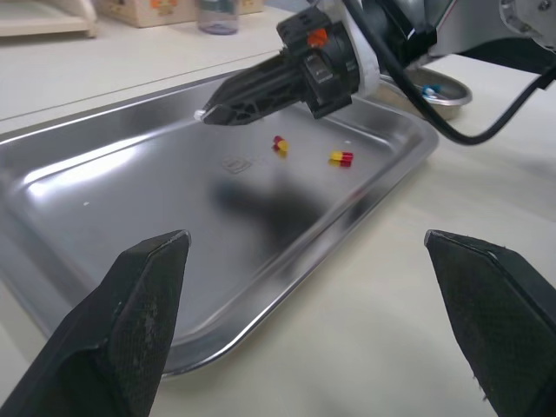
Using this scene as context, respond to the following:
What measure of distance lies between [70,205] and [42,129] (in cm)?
6.6

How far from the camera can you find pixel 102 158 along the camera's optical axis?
24.9 cm

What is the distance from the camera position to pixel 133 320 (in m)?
0.064

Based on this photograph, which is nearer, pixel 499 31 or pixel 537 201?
pixel 499 31

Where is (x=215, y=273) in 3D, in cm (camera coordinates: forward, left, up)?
(17.6, 3.3, -3.2)

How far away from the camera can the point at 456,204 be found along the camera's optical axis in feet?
0.811

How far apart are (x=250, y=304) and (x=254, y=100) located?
5.08 inches

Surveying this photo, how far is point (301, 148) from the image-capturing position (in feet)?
0.942

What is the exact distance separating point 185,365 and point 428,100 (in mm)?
334

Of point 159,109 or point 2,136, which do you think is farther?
point 159,109

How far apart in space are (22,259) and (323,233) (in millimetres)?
135

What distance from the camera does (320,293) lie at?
174mm

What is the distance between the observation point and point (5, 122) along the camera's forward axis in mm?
280

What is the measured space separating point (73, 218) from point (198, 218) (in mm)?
72

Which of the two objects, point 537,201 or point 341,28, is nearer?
point 341,28

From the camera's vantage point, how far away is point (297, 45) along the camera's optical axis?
0.649 feet

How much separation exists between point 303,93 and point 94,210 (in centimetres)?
14.5

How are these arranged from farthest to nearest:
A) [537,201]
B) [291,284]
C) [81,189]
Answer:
1. [537,201]
2. [81,189]
3. [291,284]

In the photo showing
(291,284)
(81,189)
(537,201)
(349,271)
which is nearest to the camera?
(291,284)

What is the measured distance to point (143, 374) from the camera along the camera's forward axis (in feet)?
0.221

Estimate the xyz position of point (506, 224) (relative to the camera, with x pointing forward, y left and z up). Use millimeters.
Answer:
(234, -155, -10)

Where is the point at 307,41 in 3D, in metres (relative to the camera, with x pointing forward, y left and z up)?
(0.196, -0.015, 0.097)

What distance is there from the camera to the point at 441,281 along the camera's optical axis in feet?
0.310
